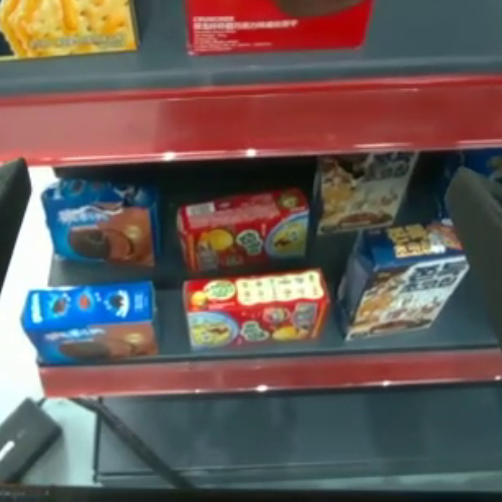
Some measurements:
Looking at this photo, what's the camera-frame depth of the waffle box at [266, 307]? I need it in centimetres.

55.7 centimetres or so.

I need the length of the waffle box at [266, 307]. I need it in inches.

Around 5.8 inches long.

